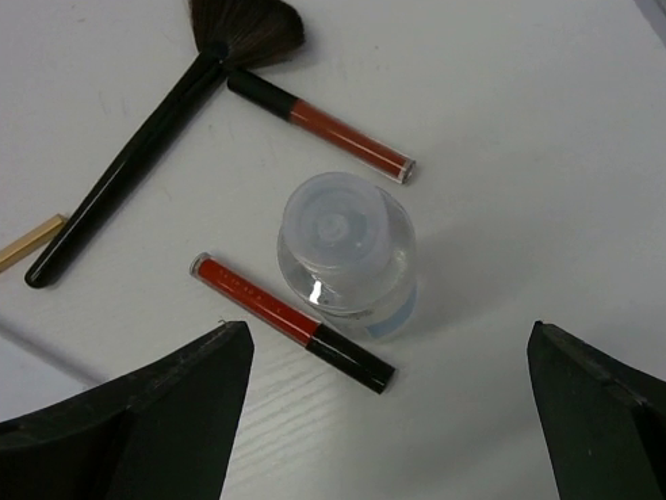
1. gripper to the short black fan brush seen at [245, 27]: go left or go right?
Left!
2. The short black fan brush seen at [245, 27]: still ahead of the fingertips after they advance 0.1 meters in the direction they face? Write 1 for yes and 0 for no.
1
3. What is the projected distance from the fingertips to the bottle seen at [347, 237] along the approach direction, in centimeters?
Roughly 0.9 centimeters.
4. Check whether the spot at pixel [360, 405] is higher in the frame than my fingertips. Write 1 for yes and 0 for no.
0.
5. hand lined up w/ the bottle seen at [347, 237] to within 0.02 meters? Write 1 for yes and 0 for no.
0
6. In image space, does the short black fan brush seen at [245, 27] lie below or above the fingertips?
Above.
